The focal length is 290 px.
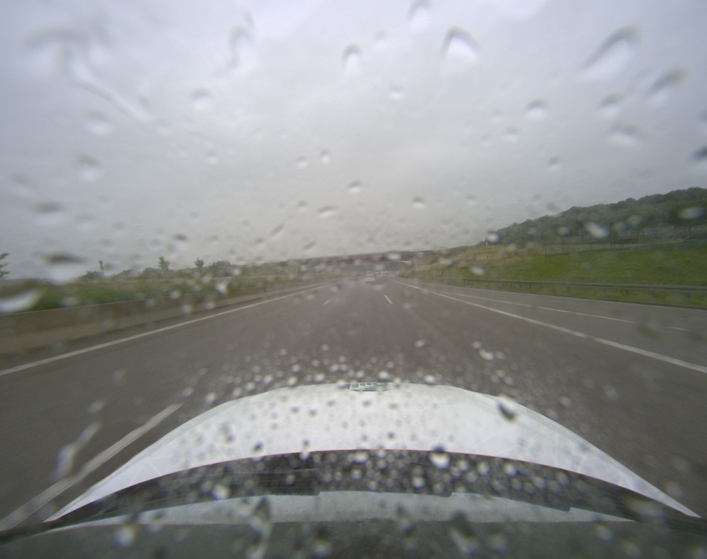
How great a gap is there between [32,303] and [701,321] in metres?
17.4

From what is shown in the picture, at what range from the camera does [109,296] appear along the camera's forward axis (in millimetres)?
8916

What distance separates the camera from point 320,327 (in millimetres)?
8356

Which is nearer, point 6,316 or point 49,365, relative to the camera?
point 49,365

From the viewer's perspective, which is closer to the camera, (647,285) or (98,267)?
(647,285)

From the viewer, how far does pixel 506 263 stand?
116ft

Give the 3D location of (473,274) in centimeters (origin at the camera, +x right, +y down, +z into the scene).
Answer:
(1721, -70, 4132)

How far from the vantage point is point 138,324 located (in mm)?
9326

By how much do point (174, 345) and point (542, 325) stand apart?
943cm

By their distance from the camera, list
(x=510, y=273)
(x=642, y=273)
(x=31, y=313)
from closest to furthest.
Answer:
(x=31, y=313)
(x=642, y=273)
(x=510, y=273)

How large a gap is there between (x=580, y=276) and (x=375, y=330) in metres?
21.9

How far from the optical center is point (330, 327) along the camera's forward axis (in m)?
8.47

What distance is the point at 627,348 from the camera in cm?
557

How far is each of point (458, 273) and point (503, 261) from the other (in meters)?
9.80

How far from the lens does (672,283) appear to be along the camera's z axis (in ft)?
51.0

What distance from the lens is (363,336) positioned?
717 cm

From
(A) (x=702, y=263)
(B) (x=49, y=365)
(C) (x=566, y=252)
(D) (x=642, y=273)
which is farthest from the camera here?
(C) (x=566, y=252)

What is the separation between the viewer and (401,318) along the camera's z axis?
994cm

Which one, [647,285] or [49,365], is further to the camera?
[647,285]

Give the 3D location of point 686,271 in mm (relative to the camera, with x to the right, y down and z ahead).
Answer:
(18525, -459, 15645)

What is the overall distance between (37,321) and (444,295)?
18.3 meters

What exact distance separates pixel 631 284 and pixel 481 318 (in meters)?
11.8

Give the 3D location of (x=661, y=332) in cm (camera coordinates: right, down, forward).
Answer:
(755, 127, 693)
